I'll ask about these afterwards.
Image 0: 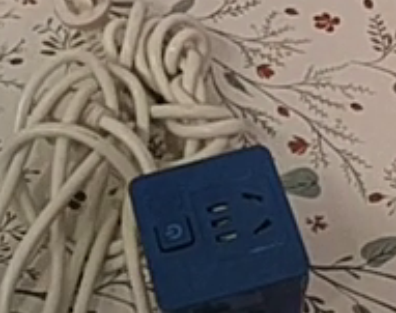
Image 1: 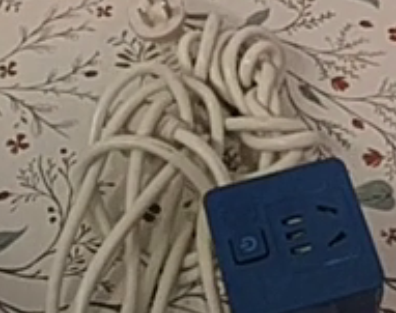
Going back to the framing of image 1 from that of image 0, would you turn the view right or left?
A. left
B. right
A
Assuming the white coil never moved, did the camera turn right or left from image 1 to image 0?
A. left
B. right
B
